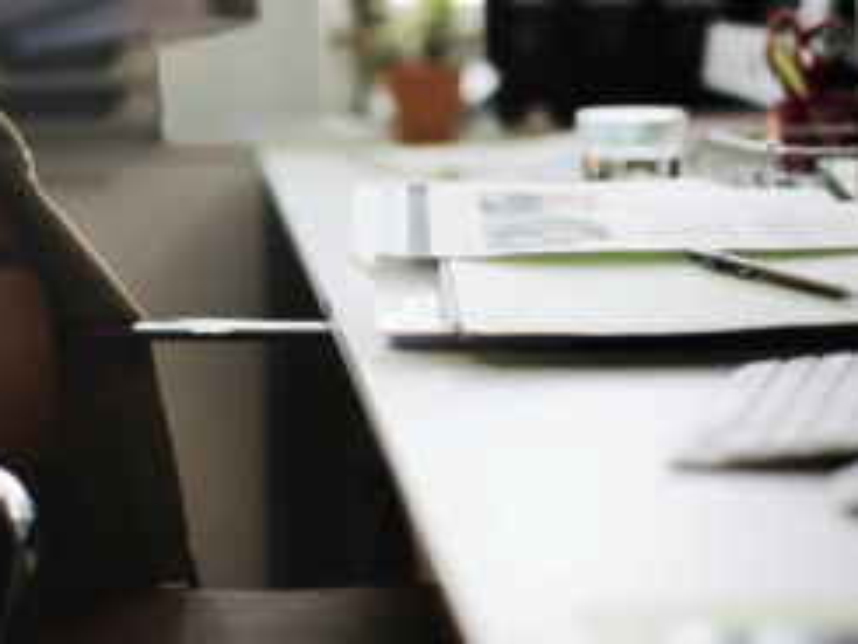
The vector from the white keyboard near (842,404) to the stack of paper near (649,264) has a length of 239 mm.
The span of the printed document near (593,218) along its longest direction is 296 mm.
In camera coordinates, the sheet of paper near (733,302) has a depth of 884 mm.
